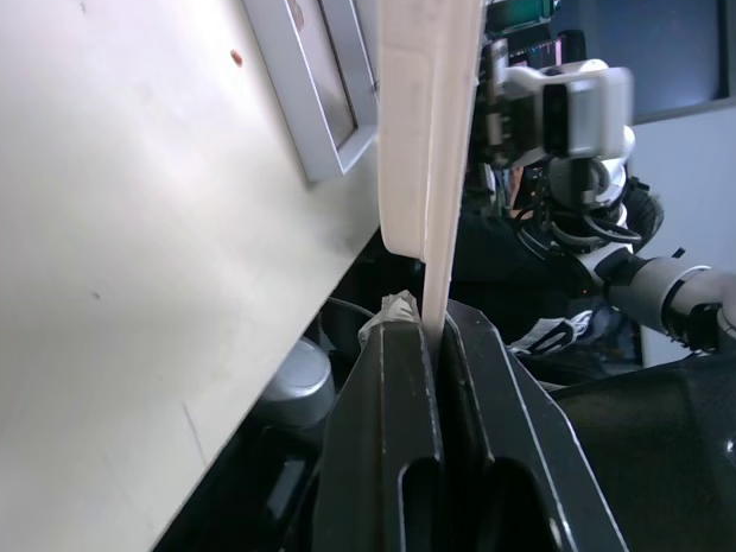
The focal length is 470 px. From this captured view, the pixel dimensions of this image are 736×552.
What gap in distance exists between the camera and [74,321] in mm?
130

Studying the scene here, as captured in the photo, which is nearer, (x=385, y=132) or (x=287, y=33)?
(x=385, y=132)

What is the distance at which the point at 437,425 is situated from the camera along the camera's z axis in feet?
0.197

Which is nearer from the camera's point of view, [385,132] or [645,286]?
[385,132]

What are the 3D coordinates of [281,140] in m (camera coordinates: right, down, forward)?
(-0.040, -0.063, 0.217)

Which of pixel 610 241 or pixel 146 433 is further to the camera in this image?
pixel 610 241

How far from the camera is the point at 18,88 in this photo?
11.6 centimetres

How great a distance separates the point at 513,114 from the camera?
0.270m

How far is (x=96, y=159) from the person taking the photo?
0.444 ft

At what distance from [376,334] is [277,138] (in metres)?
0.160

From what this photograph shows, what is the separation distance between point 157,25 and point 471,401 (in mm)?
157

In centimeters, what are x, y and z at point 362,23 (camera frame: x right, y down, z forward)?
(-0.3, -15.1, 27.9)

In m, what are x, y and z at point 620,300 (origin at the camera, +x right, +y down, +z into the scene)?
(0.216, 0.021, 0.398)

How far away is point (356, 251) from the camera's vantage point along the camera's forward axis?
28.5 centimetres

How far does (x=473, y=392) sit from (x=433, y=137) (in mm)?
38

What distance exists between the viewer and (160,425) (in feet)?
0.516

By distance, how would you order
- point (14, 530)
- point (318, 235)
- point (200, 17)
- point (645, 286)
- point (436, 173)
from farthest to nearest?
point (645, 286) → point (318, 235) → point (200, 17) → point (14, 530) → point (436, 173)

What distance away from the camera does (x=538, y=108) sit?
0.261 meters

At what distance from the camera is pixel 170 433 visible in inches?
6.32

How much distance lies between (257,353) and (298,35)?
145mm

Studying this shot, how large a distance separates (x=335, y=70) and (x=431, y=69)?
0.207 meters

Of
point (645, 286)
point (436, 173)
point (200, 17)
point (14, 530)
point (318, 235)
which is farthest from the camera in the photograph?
point (645, 286)

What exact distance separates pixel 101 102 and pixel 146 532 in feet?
0.441
